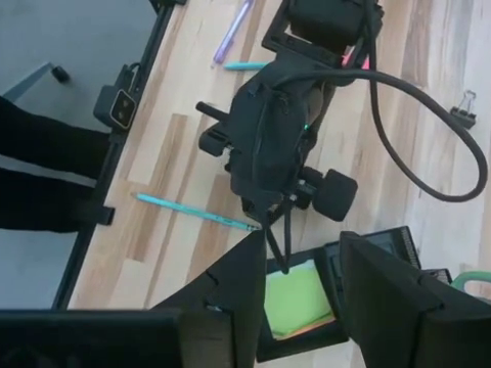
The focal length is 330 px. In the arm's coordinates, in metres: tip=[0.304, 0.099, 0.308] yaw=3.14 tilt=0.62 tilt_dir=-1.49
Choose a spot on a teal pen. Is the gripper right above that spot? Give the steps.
Teal pen: pixel (165, 203)
Going straight down, the gripper lands at: (295, 265)
Gap right in the picture ~ -0.174 m
Gap up in the picture ~ 0.080 m
Picture right, in the arm's axes = (cos(yaw), sin(yaw)) = (cos(3.14), sin(3.14)) = (-1.000, 0.002)
Picture up, in the arm's axes = (-sin(yaw), cos(yaw)) = (-0.002, -1.000)
Move = gap right * picture right + gap up * picture up = -0.174 * (-1.000, 0.002) + 0.080 * (-0.002, -1.000) = (0.174, -0.080) m
Target = tip + move = (0.304, 0.099) + (0.174, -0.080) = (0.478, 0.019) m
Length of the move = sqrt(0.174**2 + (-0.080)**2) = 0.192 m
Lined up (within 0.02 m)? 0.192 >= 0.02, so no
